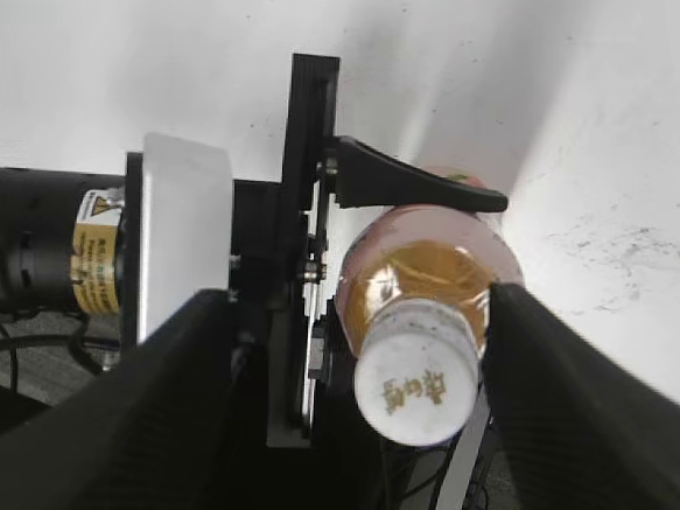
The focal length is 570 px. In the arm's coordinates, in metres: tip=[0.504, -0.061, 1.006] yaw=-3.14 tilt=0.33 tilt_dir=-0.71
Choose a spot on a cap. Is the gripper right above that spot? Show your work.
Cap: pixel (416, 367)
Where the gripper would land: (404, 250)
Error right in the picture ≈ 0.010 m
Error up in the picture ≈ -0.015 m
Picture right, in the arm's axes = (cos(yaw), sin(yaw)) = (cos(-3.14), sin(-3.14)) = (-1.000, -0.002)
Picture up, in the arm's axes = (-sin(yaw), cos(yaw)) = (0.002, -1.000)
Move = error right × picture right + error up × picture up = 0.010 × (-1.000, -0.002) + (-0.015) × (0.002, -1.000) = (-0.010, 0.015) m
Target = tip + move = (0.504, -0.061) + (-0.010, 0.015) = (0.494, -0.046) m
Length of the move = √((-0.010)² + 0.015²) = 0.018 m
Lined up (within 0.02 m)? 0.018 < 0.02, so yes
